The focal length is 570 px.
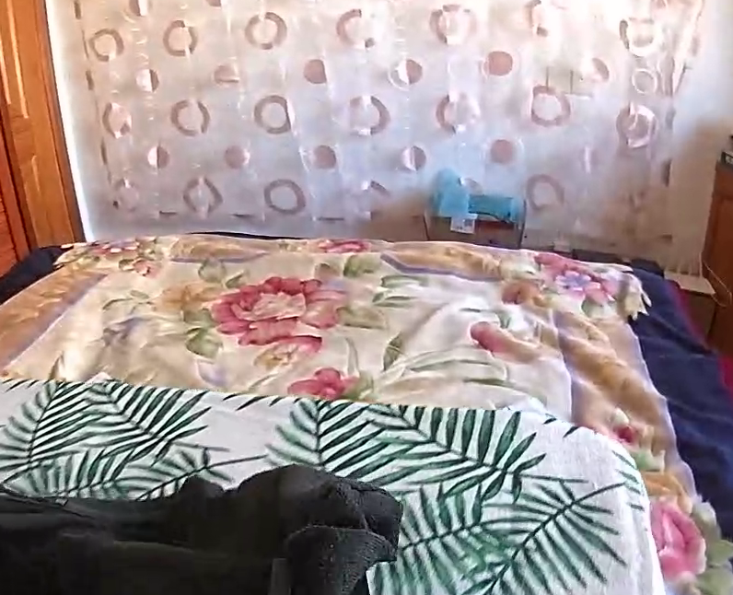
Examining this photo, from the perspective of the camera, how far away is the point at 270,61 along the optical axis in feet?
6.156

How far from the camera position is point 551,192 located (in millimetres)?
1890

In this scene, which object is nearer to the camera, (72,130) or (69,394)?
(69,394)

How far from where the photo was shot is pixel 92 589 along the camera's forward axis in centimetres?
13.7

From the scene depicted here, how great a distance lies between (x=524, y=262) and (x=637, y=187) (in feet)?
2.864

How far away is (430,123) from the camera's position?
1.884m

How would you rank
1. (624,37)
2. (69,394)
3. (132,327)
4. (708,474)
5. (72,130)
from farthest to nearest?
(72,130) → (624,37) → (132,327) → (708,474) → (69,394)

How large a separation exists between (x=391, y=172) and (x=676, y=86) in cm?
105.5

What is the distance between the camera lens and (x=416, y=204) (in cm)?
198.5

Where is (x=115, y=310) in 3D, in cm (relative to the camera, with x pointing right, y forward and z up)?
(-47.8, 104.0, -1.0)

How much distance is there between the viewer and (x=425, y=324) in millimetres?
1008

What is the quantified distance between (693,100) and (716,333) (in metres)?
0.797

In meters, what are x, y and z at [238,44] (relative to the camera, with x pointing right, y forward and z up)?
(-0.415, 1.867, 0.911)

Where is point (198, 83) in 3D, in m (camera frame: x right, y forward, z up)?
(-0.574, 1.933, 0.800)

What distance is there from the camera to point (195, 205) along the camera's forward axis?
2.097m

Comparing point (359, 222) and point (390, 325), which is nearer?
point (390, 325)

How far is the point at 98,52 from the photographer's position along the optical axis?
1922mm

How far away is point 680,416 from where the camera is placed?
73.1 centimetres

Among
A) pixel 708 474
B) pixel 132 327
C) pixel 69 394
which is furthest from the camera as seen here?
pixel 132 327

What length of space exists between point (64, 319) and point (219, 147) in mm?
1174

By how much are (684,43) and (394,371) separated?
64.99 inches

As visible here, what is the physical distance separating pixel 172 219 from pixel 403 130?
0.924 meters
